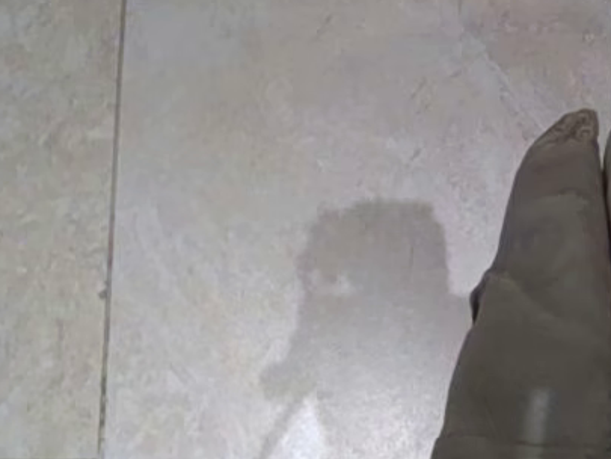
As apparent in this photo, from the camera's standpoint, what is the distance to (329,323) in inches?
25.35

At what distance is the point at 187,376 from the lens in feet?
2.163

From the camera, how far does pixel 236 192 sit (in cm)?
66.9

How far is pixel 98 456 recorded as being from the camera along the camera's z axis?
0.666 m

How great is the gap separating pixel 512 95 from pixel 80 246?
0.973 feet

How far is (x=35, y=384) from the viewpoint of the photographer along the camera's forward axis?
0.681 metres

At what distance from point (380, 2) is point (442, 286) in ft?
0.640

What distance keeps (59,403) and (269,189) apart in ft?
0.621

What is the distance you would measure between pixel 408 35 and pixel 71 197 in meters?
0.244

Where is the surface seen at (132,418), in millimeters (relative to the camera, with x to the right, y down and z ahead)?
(-105, 119, 664)

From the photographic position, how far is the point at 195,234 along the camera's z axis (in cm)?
67.0

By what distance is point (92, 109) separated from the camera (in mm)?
697

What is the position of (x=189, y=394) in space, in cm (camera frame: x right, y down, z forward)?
(-7.0, 10.4, 65.8)

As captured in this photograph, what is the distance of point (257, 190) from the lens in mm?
666

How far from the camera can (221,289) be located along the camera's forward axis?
2.172 ft

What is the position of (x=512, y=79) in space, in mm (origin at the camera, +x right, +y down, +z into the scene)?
(136, -99, 641)

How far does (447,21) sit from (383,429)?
269 millimetres

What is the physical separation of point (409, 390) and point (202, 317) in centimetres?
14.0
